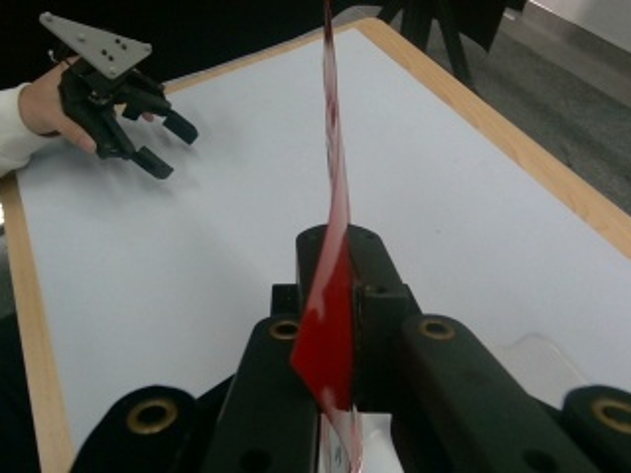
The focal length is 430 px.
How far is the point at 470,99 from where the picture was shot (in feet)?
1.837

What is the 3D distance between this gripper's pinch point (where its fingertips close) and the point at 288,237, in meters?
0.323

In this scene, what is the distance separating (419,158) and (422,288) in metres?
0.163

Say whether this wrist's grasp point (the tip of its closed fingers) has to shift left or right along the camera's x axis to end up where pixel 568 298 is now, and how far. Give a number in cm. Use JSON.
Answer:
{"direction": "right", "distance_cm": 22.4}

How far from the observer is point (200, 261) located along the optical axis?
42.1cm

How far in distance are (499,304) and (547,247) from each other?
0.275ft

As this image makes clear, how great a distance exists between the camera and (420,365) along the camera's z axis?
0.065 metres

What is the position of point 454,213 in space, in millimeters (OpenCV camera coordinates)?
(143, -23, 447)

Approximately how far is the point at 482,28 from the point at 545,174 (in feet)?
3.426

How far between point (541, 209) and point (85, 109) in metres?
0.469

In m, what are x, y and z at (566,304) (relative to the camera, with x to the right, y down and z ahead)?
(0.225, 0.061, 0.392)

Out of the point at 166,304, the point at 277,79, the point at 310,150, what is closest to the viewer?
the point at 166,304

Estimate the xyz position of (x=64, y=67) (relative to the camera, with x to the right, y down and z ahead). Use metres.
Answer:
(-0.256, -0.171, 0.423)

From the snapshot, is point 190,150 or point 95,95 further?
point 190,150

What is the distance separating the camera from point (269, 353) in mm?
68

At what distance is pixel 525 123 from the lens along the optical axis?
1.427 m

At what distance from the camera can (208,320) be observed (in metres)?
0.387

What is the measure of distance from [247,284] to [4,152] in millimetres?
317

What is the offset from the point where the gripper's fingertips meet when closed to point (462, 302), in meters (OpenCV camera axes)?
(0.128, 0.053, 0.281)

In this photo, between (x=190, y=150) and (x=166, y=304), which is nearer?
(x=166, y=304)

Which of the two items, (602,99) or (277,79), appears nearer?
(277,79)

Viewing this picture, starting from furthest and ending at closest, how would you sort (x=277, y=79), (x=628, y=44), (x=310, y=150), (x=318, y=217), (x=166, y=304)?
1. (x=628, y=44)
2. (x=277, y=79)
3. (x=310, y=150)
4. (x=318, y=217)
5. (x=166, y=304)

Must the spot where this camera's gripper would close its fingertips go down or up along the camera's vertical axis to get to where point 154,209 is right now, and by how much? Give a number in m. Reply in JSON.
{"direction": "up", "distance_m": 0.035}

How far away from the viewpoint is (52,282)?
412 mm

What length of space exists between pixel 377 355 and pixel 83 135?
17.10 inches

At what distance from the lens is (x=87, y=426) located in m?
0.340

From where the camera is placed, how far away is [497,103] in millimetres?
1480
